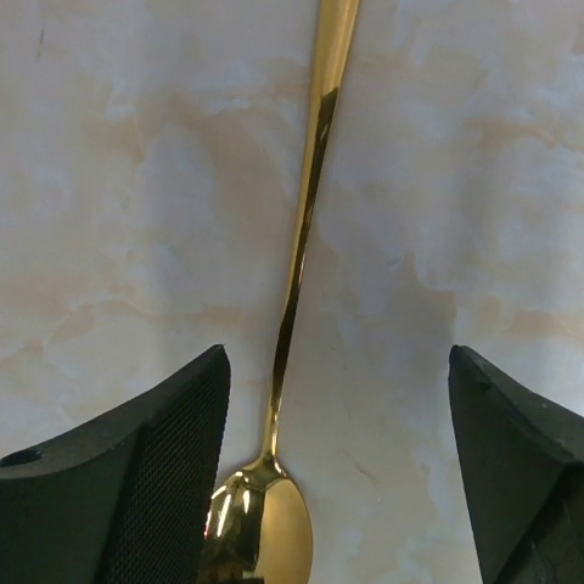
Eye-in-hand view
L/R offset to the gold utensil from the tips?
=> Left by 26 mm
